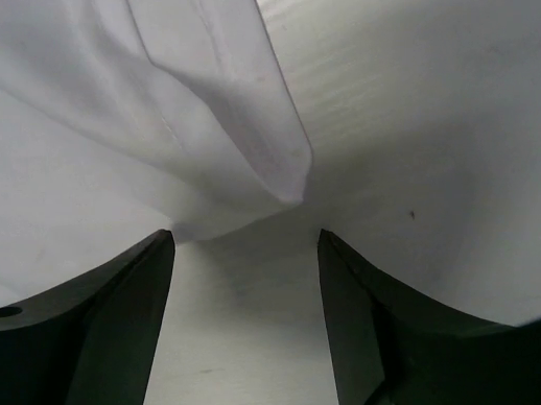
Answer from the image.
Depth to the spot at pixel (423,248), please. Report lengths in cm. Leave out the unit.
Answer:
14.2
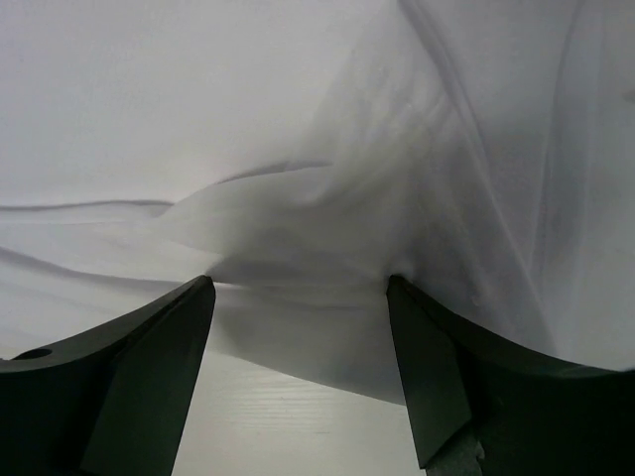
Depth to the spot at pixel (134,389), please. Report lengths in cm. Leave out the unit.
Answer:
8.6
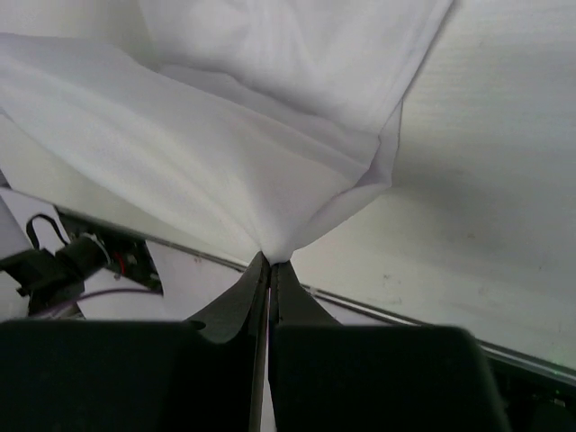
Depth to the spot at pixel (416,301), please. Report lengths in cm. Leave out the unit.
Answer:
32.0
